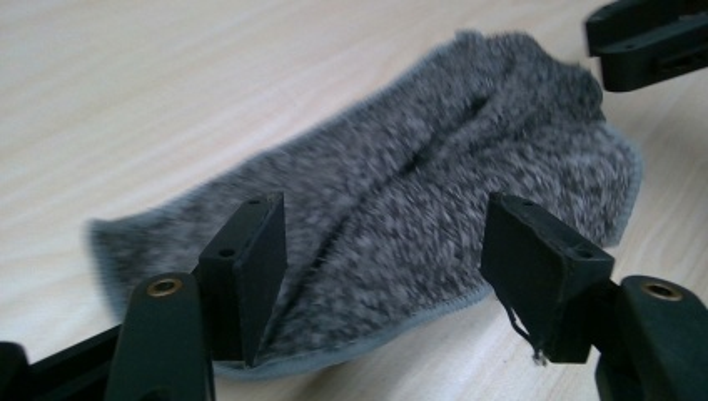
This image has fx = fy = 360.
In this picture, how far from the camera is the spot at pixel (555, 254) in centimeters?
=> 7.1
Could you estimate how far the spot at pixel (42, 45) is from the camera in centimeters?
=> 21.1
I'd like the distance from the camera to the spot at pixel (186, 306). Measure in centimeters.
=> 6.2
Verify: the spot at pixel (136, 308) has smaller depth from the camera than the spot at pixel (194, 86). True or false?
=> true
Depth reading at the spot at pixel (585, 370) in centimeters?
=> 15.6
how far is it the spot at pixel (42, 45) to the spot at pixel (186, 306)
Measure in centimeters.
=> 24.0
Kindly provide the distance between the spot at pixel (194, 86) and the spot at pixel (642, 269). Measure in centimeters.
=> 26.8
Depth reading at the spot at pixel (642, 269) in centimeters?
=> 18.9
